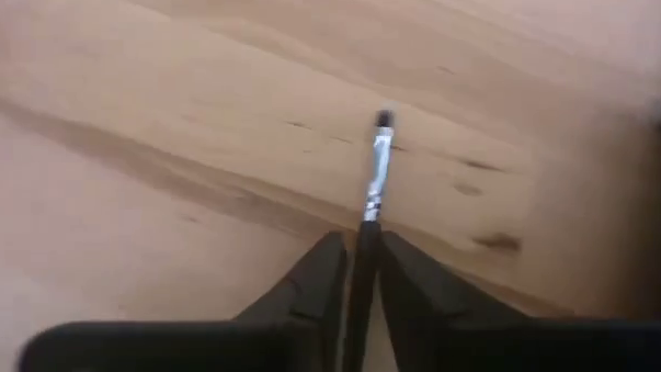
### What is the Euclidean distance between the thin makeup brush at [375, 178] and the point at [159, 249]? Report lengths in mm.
about 65 millimetres

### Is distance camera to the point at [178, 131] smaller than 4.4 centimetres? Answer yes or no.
no

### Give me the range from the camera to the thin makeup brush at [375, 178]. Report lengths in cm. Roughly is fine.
about 10 centimetres

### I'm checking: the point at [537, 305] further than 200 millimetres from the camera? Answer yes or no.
no

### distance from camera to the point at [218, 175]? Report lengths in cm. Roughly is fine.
about 10 centimetres

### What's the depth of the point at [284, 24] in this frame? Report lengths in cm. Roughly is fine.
about 11 centimetres

